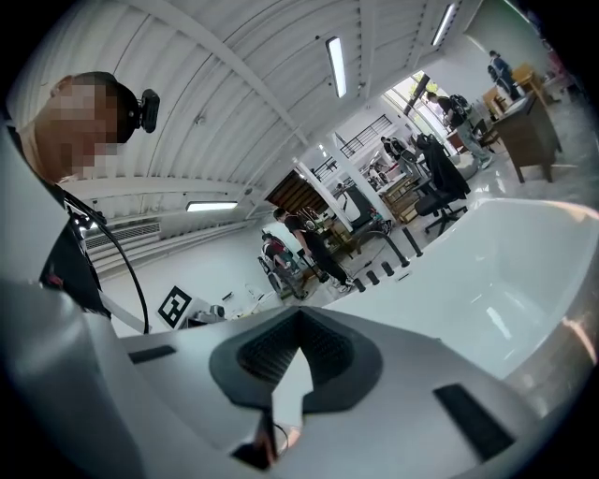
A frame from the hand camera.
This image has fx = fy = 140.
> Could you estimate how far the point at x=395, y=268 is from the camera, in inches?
27.5 in.
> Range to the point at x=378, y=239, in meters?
2.628 m.
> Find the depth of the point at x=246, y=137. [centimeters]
188.2 cm.
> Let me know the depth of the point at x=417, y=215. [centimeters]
207.4 cm.
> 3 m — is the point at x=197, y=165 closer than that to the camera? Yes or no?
Yes.
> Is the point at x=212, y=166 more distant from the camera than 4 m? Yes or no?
No.
